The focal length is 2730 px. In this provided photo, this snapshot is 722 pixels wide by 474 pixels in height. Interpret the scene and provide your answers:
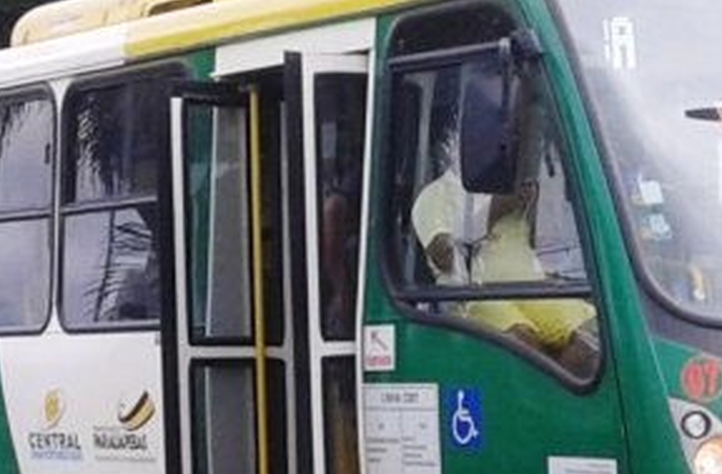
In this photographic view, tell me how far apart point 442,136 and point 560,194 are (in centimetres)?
86

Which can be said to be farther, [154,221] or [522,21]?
[154,221]

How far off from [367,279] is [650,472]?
190cm

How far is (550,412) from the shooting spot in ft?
32.1

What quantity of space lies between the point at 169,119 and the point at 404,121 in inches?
58.4

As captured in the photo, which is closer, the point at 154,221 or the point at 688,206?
the point at 688,206

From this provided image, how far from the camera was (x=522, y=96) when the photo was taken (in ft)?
32.8

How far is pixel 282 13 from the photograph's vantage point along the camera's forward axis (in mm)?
11623

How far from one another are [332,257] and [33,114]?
3.03 meters

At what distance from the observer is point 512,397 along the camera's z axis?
32.7 feet

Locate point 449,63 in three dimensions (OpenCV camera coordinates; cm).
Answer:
(34, -67, 1055)

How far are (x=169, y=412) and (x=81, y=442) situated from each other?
145 centimetres

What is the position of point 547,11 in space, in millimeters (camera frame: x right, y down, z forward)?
(685, -828, 10009)

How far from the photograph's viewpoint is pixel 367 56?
11.0 m

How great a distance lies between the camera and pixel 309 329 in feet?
36.2

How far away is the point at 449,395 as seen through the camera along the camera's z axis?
34.0 feet

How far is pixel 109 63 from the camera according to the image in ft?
42.3

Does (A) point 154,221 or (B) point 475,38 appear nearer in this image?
(B) point 475,38

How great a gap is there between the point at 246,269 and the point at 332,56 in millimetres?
1068

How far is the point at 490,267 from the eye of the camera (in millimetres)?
10217

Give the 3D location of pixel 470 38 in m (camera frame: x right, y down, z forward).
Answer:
(0.42, -0.76, 10.44)
